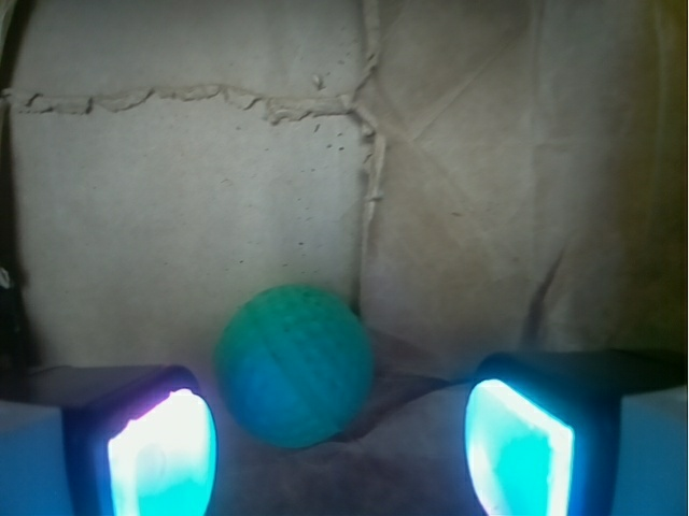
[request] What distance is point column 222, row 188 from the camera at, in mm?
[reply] Around 98 millimetres.
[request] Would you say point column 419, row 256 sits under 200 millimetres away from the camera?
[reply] Yep.
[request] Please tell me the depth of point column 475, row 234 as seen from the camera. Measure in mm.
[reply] Around 103 millimetres.
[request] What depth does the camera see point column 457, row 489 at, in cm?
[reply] Around 10.4 centimetres.
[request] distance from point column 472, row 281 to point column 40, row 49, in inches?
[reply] Around 5.5 inches.
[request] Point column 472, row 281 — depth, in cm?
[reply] Around 10.4 centimetres.
